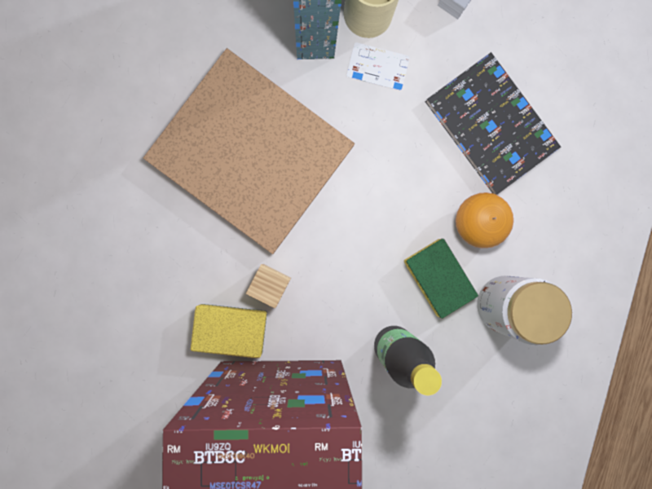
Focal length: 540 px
Input: Does the box @ <249, 151> or the bottle @ <407, 360> sit farther from the camera?
Output: the box
Input: Need depth of pixel <527, 286> from the camera. Report lengths in inches.
Output: 26.6 inches
Input: closest to cam between pixel <258, 168> and the jar @ <525, 309>?
Output: the jar @ <525, 309>
Input: the depth at pixel <50, 487>? Report lengths in inches.
Output: 30.8 inches
